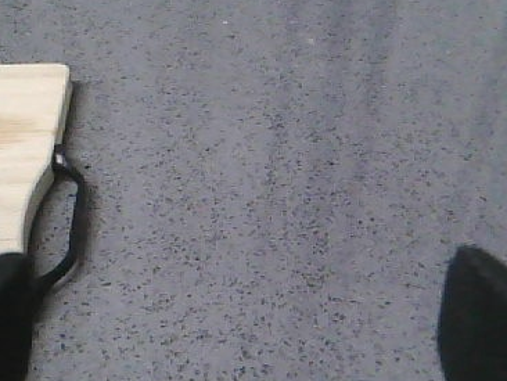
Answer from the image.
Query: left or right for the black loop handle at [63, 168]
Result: Left
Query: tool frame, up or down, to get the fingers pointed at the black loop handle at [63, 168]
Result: Down
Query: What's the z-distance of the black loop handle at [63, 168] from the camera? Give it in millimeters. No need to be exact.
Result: Around 390 mm
